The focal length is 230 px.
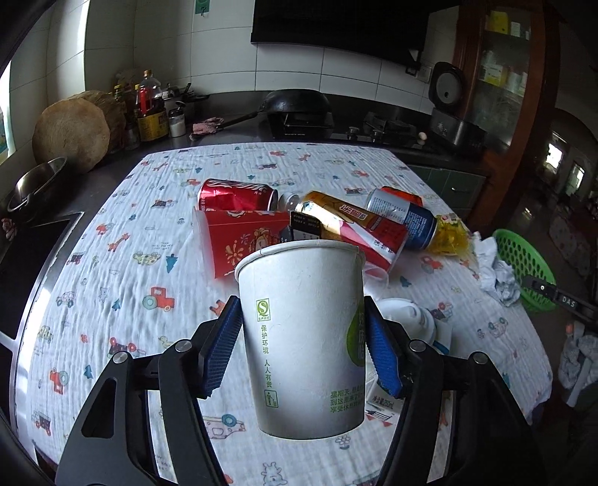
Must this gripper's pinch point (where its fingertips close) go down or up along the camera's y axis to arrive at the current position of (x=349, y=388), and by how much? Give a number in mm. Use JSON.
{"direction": "down", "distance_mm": 25}

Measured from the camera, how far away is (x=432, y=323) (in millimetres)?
174

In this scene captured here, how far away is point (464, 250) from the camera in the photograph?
34.6 centimetres

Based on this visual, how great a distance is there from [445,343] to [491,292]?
0.20 metres

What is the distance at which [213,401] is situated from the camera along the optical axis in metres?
0.16

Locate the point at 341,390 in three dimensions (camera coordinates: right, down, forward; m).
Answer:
(0.016, 0.059, 0.076)

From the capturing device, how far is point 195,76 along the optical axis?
2.696ft

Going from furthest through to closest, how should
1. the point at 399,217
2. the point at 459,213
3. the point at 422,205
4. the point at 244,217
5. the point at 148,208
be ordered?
the point at 459,213, the point at 422,205, the point at 148,208, the point at 399,217, the point at 244,217

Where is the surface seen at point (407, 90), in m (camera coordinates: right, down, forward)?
(0.628, -0.888, 1.036)

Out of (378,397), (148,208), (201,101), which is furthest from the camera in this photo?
(201,101)

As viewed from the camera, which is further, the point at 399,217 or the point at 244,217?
the point at 399,217

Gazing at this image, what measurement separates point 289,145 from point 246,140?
15.5cm

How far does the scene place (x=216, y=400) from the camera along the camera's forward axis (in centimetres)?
16.3

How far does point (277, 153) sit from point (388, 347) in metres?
0.56

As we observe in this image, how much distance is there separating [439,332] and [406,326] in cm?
5.0

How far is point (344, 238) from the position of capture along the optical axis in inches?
10.58

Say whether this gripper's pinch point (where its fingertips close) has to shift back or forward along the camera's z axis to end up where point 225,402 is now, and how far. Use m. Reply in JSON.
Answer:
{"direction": "forward", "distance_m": 0.032}

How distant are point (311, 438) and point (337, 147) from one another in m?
0.69

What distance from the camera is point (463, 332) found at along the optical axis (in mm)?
225

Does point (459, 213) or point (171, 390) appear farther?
point (459, 213)

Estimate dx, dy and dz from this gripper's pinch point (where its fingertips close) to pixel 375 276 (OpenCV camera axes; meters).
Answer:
(0.091, 0.009, 0.142)

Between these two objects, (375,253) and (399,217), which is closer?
(375,253)

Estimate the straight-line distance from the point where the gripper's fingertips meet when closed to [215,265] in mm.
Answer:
126

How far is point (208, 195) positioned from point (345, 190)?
266 millimetres

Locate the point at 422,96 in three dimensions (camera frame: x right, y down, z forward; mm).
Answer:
(745, -890, 1064)

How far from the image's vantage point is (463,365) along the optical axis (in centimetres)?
6.1

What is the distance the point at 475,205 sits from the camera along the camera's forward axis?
1041mm
